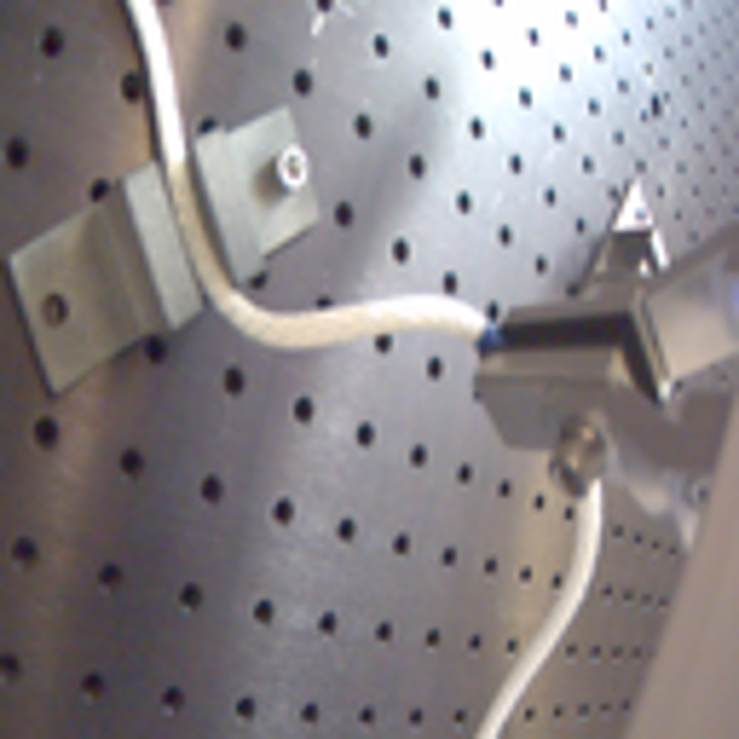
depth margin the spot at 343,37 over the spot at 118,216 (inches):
2.0
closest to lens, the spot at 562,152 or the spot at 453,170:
spot at 453,170
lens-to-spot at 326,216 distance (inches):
7.6
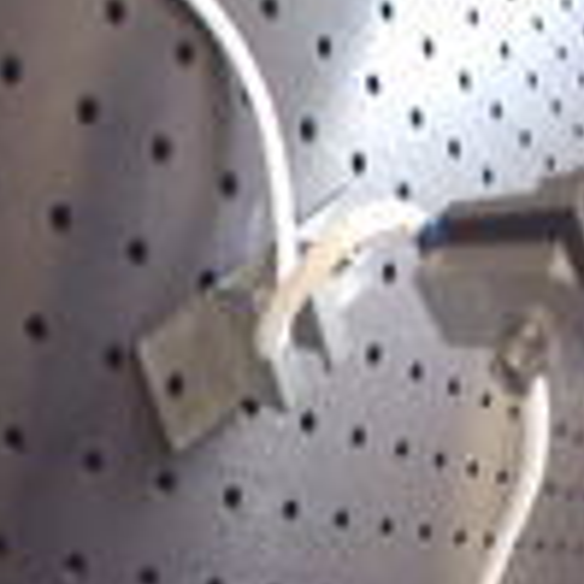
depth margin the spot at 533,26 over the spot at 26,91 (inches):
5.6
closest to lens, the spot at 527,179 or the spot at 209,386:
spot at 209,386
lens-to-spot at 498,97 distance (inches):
10.9
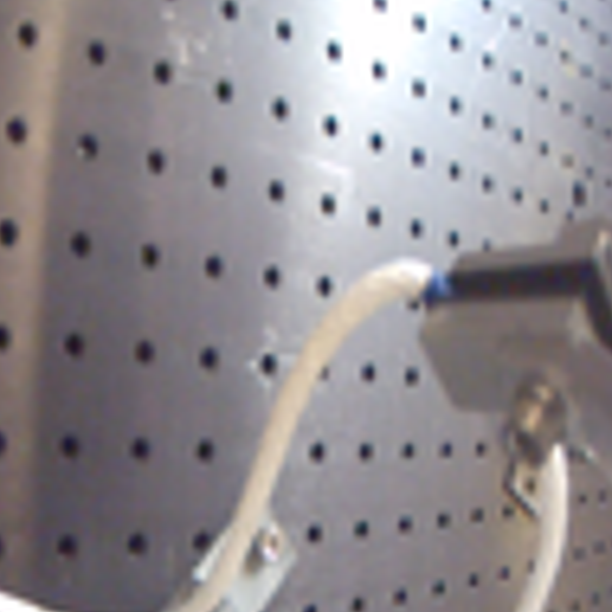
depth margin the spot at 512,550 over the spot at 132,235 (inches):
4.5
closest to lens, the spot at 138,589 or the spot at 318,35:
spot at 138,589
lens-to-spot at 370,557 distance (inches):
11.0
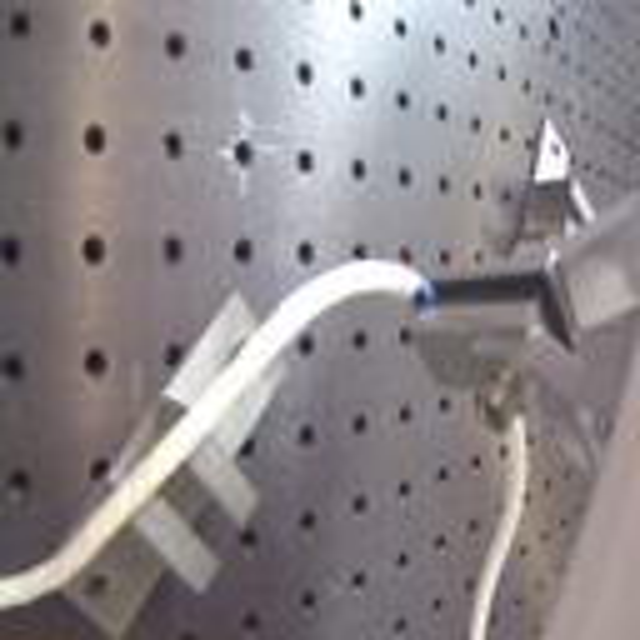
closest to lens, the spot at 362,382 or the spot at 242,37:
spot at 242,37
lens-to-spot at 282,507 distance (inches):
7.2
